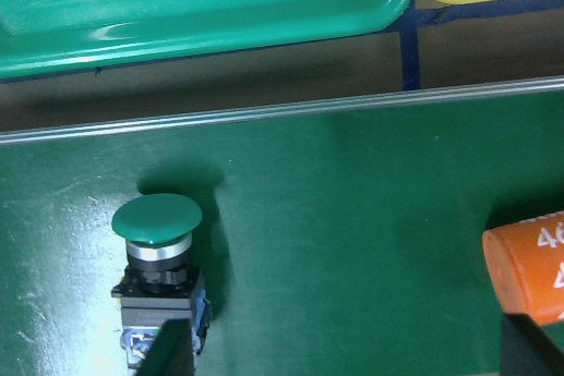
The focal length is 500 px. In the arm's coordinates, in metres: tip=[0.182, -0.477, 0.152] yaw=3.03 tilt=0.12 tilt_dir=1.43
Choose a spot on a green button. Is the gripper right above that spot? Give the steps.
Green button: at (156, 218)
Spot straight below the gripper: (331, 229)
Offset right in the picture: about -0.079 m
Offset up in the picture: about 0.012 m
Picture right, in the arm's axes = (cos(yaw), sin(yaw)) = (cos(3.03), sin(3.03)) = (-0.994, 0.111)
Picture up, in the arm's axes = (-sin(yaw), cos(yaw)) = (-0.111, -0.994)
Move = offset right * picture right + offset up * picture up = -0.079 * (-0.994, 0.111) + 0.012 * (-0.111, -0.994) = (0.077, -0.021) m
Target = tip + move = (0.182, -0.477) + (0.077, -0.021) = (0.259, -0.498) m
Length of the move = sqrt(0.077^2 + (-0.021)^2) = 0.080 m
Lined up (within 0.02 m)? 0.080 >= 0.02, so no
